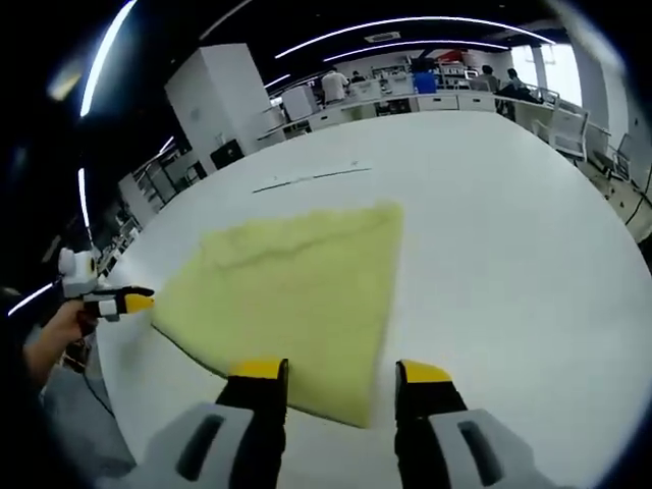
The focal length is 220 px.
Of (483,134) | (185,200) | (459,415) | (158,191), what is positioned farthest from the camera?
(158,191)

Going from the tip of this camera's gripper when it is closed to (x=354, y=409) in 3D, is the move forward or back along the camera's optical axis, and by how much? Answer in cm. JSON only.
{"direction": "back", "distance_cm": 1.9}

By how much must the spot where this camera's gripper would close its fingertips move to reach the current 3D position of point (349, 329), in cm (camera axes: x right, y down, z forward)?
(-0.2, -0.6, 2.2)

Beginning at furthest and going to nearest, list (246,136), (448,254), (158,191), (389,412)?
(158,191), (246,136), (448,254), (389,412)

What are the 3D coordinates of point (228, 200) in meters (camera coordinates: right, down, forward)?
(-0.296, -0.165, 0.517)

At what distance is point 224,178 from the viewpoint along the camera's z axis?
0.816 metres

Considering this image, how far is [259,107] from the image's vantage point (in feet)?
7.808

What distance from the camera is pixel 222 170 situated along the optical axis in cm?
109.3

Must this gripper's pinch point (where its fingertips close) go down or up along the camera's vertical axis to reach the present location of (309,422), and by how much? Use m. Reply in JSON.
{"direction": "down", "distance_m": 0.048}

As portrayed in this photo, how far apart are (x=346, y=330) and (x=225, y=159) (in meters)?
2.869

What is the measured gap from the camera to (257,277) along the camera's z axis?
0.731ft

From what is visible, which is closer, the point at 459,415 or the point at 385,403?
the point at 459,415

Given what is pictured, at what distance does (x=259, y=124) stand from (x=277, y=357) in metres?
2.825

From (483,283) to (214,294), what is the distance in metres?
0.278

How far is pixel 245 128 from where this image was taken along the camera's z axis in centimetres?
223.8

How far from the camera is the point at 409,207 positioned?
0.774 ft

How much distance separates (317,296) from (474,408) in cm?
14.6

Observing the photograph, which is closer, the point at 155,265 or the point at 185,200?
the point at 155,265

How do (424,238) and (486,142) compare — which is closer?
(424,238)

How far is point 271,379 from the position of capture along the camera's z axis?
0.082 m

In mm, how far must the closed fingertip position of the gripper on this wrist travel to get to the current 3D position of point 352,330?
21

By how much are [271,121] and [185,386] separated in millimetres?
2674

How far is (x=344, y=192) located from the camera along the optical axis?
0.311 meters

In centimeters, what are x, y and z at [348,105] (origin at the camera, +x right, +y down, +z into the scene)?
(12.1, -158.4, 177.2)

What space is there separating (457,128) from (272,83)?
6.773 m

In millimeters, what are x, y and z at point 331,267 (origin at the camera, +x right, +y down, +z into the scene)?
(-5, 6, 198)

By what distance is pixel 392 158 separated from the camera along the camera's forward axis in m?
0.359
